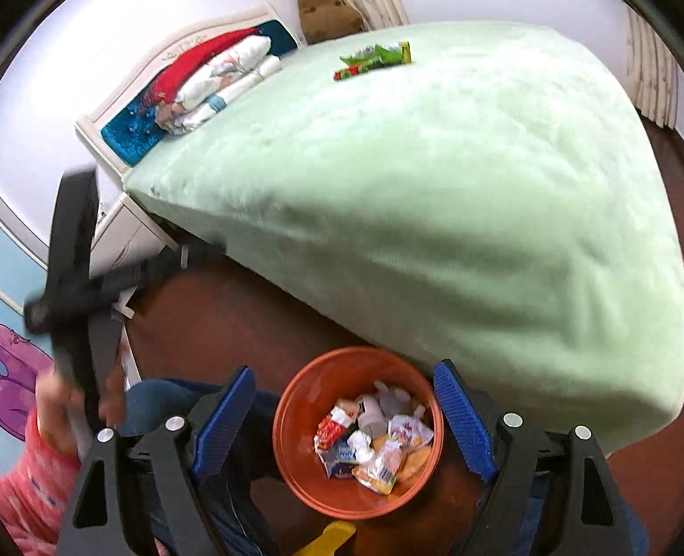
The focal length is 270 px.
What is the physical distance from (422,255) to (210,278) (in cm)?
115.8

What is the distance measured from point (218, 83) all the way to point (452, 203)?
142.9cm

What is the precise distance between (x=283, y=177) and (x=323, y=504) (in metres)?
0.388

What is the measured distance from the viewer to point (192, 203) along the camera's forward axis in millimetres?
459

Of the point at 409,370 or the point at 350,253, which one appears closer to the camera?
the point at 350,253

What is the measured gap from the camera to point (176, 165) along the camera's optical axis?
22.25 inches

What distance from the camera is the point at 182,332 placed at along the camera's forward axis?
1016mm

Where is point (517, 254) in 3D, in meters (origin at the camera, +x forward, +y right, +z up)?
(0.139, 0.106, 0.016)

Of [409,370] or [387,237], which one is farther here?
[409,370]

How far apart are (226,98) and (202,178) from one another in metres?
1.041

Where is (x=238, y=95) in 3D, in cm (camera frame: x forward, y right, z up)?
(108.7, -52.7, 94.2)

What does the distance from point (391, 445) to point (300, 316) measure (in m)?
0.506

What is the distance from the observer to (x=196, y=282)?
1170mm

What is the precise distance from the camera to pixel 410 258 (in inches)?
7.82

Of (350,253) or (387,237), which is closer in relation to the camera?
(387,237)

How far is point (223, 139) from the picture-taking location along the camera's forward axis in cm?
46.2

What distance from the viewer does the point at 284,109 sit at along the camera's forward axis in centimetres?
40.3

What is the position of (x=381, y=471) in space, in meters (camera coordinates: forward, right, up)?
(0.361, 0.065, -0.316)

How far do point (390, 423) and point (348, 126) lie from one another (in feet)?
1.448

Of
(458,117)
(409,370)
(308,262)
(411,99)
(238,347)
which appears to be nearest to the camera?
(458,117)

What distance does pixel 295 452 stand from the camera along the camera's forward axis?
13.50 inches

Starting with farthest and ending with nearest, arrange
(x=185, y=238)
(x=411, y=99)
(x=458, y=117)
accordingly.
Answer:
(x=185, y=238) → (x=411, y=99) → (x=458, y=117)

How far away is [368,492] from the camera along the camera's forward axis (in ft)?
1.102
